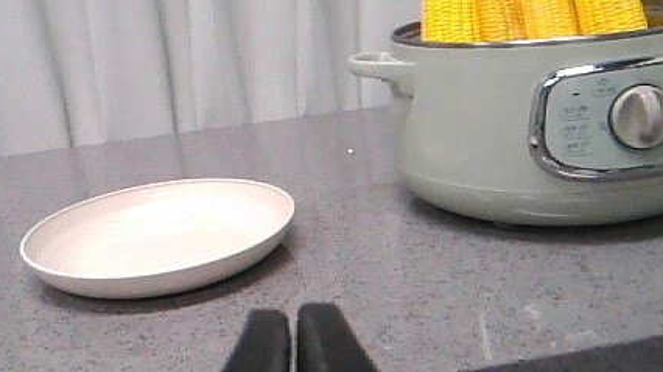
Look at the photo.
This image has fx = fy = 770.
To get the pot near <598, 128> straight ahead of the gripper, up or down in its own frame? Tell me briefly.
Go down.
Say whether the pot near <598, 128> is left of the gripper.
Nope
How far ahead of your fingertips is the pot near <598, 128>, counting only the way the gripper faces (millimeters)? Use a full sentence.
Along where the gripper points, the separation between its tips and the pot near <598, 128> is 347 millimeters.
